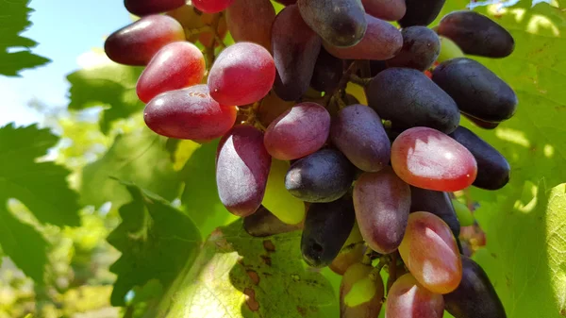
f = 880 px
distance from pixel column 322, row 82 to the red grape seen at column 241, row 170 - 1.6 inches
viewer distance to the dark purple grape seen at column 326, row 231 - 10.8 inches
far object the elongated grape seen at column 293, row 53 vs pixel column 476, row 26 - pixel column 476, row 26
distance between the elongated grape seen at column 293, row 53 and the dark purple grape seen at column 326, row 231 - 2.2 inches
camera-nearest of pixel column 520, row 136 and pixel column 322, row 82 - pixel column 322, row 82
